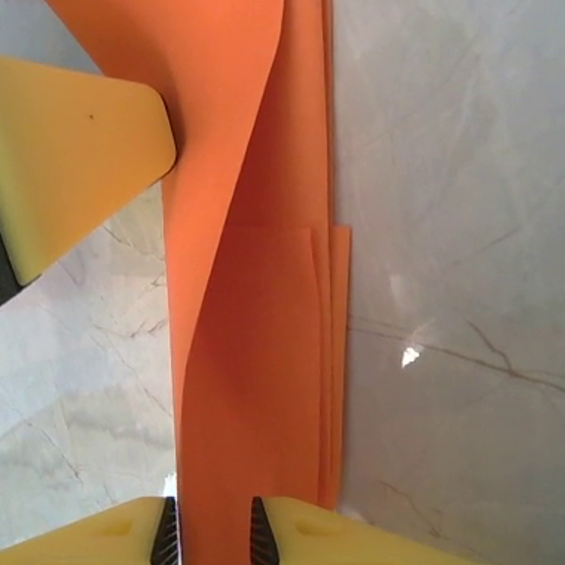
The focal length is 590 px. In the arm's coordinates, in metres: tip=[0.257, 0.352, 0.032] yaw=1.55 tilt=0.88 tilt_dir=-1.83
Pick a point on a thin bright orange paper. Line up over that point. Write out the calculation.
Thin bright orange paper: pixel (219, 27)
Going straight down, the gripper lands at: (274, 492)
Gap right in the image ≈ -0.014 m
Gap up in the image ≈ 0.076 m
Image right, in the arm's axes = (cos(yaw), sin(yaw)) = (cos(1.55), sin(1.55)) = (0.021, 1.000)
Image up, in the arm's axes = (-sin(yaw), cos(yaw)) = (-1.000, 0.021)
Move = gap right × image right + gap up × image up = -0.014 × (0.021, 1.000) + 0.076 × (-1.000, 0.021) = (-0.076, -0.012) m
New position = tip + move = (0.257, 0.352) + (-0.076, -0.012) = (0.181, 0.340) m
Length of the move = √((-0.076)² + (-0.012)²) = 0.077 m
Already lined up (within 0.02 m)? 0.077 ≥ 0.02, so no
